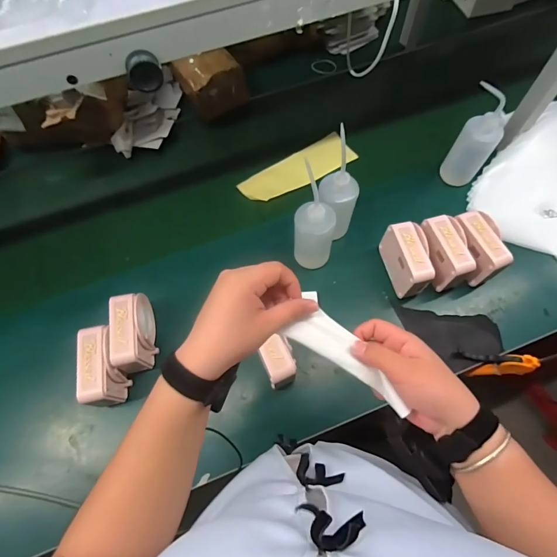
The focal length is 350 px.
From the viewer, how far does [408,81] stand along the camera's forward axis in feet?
3.29

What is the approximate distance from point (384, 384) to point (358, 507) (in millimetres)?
121

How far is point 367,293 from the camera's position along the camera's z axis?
715mm

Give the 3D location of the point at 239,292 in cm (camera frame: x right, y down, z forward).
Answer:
(-3.6, 1.3, 32.2)

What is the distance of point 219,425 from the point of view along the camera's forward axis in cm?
61.5

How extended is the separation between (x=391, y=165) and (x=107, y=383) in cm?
76.9

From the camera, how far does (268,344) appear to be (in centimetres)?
57.4

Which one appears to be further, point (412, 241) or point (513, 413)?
point (513, 413)

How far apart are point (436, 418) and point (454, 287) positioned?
44.9 cm

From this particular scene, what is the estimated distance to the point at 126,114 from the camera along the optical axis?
0.88m

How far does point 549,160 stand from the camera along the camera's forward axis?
0.77m

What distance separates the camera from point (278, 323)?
0.34m

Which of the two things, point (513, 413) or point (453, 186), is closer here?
point (453, 186)

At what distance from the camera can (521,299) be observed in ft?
2.30

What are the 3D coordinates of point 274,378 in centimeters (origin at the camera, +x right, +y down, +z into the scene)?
(-0.7, 16.2, 56.8)

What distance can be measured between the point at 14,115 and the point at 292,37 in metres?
0.72

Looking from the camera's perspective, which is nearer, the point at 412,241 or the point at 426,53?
the point at 412,241

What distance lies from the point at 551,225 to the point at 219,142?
0.79 meters

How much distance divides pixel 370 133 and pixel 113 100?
615 millimetres

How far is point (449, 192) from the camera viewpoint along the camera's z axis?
2.605 feet

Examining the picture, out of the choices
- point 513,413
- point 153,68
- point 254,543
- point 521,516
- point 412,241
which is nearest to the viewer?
point 254,543

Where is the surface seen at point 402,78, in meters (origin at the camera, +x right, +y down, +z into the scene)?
(0.357, -0.575, 1.001)

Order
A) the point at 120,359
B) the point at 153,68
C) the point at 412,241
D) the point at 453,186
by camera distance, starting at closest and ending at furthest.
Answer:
the point at 153,68 < the point at 120,359 < the point at 412,241 < the point at 453,186
